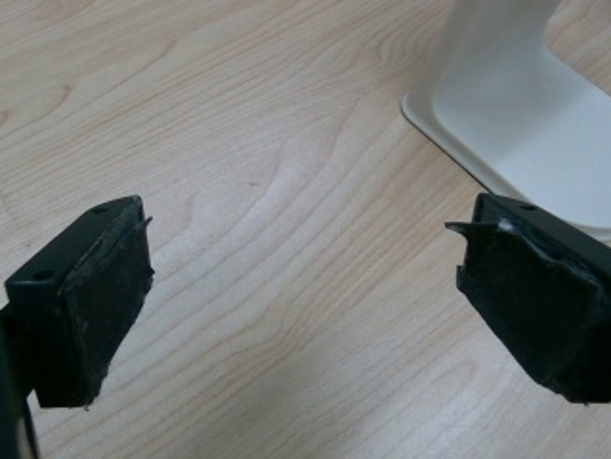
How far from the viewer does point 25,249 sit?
16.9cm

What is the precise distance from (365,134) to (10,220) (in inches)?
6.94

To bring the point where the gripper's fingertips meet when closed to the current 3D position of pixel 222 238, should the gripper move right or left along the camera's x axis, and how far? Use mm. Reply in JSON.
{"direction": "left", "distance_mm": 35}

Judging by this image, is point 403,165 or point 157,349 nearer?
point 157,349

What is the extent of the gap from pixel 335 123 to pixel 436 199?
67mm

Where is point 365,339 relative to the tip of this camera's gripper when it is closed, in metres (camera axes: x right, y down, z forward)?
(0.027, 0.050, 0.065)

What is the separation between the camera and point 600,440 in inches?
6.59

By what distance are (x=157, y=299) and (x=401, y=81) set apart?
0.602 ft

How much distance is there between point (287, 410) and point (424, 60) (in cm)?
21.6

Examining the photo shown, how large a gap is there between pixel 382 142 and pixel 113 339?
0.577 feet

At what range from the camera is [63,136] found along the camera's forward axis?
0.198 m

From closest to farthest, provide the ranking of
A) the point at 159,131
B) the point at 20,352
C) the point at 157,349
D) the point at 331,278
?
the point at 20,352, the point at 157,349, the point at 331,278, the point at 159,131

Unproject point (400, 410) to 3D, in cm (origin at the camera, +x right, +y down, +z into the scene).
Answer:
(3.6, 7.0, 16.2)

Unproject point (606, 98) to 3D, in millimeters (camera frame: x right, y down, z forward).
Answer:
(171, -74, 246)

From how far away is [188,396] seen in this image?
153 mm

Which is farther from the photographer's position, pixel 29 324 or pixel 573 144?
pixel 573 144

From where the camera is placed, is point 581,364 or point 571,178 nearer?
point 581,364

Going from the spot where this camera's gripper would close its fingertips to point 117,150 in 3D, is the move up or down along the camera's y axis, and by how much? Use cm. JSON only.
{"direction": "up", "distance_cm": 3.5}

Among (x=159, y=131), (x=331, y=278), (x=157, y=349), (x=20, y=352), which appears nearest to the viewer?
(x=20, y=352)

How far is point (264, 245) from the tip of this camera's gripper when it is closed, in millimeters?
81

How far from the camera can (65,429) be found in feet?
0.464

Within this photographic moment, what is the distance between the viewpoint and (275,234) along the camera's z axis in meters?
0.190

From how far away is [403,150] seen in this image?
8.77 inches

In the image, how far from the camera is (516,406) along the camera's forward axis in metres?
0.169

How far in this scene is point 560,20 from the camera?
0.975 feet

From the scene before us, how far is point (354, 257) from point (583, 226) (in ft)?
0.367

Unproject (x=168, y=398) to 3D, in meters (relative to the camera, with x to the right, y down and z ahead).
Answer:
(-0.051, 0.063, 0.151)
